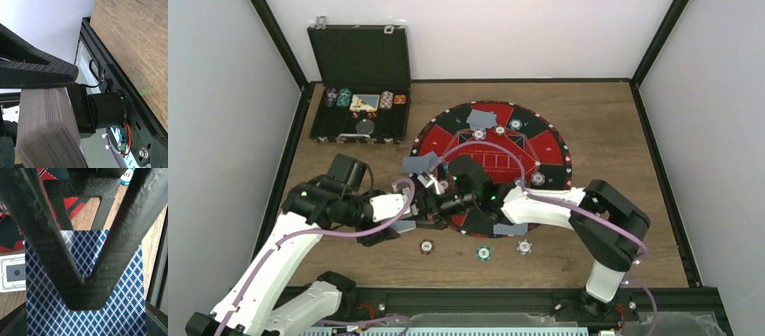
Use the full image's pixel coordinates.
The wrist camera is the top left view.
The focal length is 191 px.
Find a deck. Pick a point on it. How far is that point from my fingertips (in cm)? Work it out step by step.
Where the fingertips would meet: pixel (82, 147), depth: about 9.5 cm
Deck: pixel (53, 147), depth: about 6.3 cm
Forward = object depth - fingertip depth = 6.3 - 9.5 = -3.2 cm
Right of the fingertips: about -1.0 cm
Down from the fingertips: about -1.2 cm
Distance = sqrt(forward^2 + right^2 + down^2) = sqrt((-3.2)^2 + (-1.0)^2 + (-1.2)^2) = 3.6 cm
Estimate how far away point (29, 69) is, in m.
0.088
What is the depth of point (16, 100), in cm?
63.0
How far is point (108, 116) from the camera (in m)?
0.316
